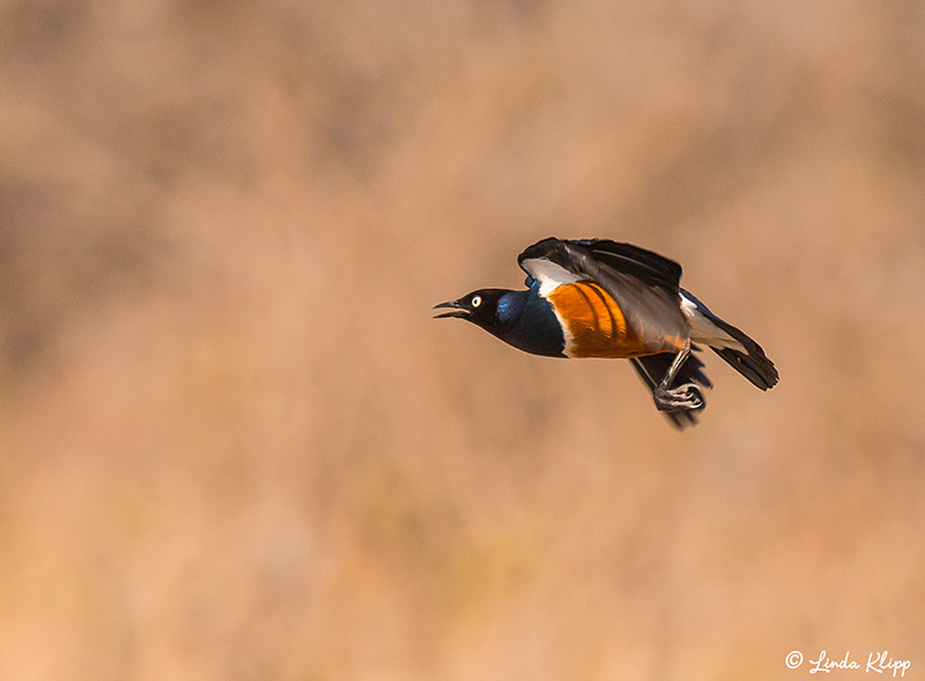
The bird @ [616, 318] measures 6.0 centimeters across.
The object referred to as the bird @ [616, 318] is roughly 18.0 centimeters long.
